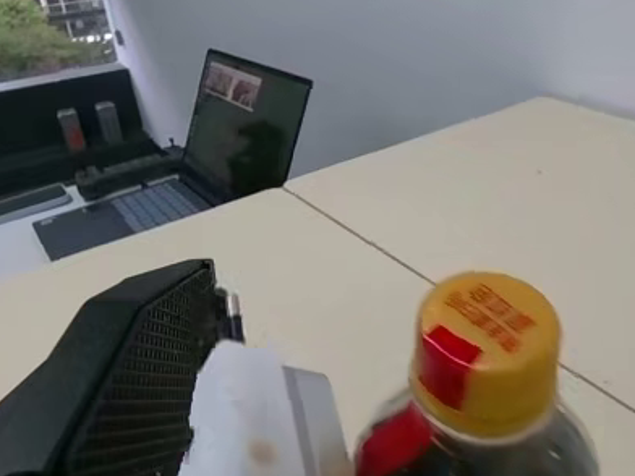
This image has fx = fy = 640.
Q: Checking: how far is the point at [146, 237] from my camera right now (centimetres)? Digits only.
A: 59.8
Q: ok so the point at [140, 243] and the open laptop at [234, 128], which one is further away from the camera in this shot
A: open laptop at [234, 128]
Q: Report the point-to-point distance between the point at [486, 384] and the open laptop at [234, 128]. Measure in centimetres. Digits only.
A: 88.1
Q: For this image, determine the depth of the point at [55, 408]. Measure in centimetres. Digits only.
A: 6.4
